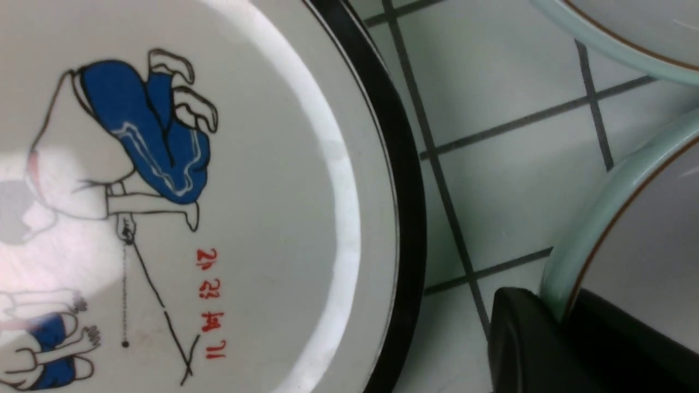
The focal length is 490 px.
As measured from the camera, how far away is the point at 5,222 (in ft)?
0.445

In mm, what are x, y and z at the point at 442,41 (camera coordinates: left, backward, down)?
(-25, -136, -44)

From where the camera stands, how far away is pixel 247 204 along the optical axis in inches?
5.38

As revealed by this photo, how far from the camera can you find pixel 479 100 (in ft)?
0.456

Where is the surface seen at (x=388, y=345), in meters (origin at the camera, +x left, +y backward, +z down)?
(-0.010, -0.130, 0.038)

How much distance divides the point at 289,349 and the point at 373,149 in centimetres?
6.4

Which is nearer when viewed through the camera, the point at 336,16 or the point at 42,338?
the point at 336,16

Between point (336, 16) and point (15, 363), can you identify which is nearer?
point (336, 16)

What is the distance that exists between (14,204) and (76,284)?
0.089ft

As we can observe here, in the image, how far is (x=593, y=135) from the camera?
141mm

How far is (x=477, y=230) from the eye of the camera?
0.478ft

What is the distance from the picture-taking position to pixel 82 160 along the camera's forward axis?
0.133 metres

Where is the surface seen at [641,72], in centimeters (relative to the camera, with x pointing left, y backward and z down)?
(-8.1, -13.8, -3.6)

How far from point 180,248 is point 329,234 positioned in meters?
0.042

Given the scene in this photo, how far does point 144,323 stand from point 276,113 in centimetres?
7.1

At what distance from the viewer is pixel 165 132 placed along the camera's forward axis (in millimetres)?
132

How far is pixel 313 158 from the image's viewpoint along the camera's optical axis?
13.2 cm

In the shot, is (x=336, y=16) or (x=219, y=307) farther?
(x=219, y=307)

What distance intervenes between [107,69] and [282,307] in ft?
0.259

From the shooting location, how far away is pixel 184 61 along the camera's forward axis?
128 mm
